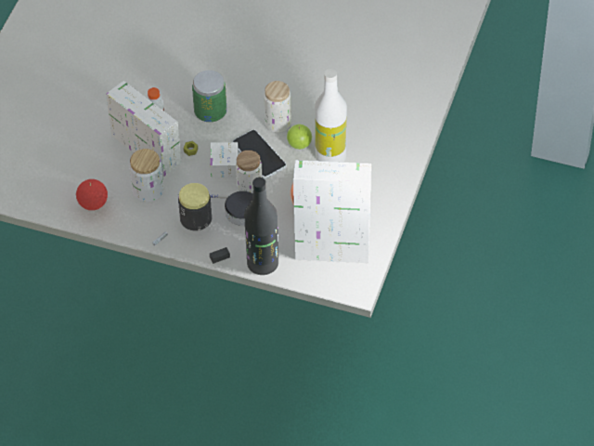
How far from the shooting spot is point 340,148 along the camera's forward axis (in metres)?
4.955

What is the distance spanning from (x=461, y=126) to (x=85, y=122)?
1.554m

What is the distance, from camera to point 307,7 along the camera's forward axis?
533.5cm

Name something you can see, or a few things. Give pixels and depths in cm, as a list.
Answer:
- block [219,255]: 481.6 cm
- bottle [330,122]: 486.8 cm

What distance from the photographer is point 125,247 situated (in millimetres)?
4863

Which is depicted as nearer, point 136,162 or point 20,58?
point 136,162

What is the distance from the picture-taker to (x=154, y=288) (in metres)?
5.899

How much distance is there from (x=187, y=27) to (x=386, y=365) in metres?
1.138

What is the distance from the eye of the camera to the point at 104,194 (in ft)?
16.054

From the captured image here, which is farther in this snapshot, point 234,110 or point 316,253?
point 234,110

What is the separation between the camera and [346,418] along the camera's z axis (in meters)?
5.616

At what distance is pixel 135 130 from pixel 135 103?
0.226 feet

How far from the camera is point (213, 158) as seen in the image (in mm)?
4963

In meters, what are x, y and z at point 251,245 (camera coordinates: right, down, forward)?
(-0.107, 0.053, 4.725)

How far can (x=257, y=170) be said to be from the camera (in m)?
4.894

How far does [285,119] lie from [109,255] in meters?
1.130

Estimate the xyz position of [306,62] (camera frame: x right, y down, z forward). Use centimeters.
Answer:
(2.5, -41.0, 521.6)

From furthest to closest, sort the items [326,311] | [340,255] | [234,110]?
[326,311] > [234,110] > [340,255]
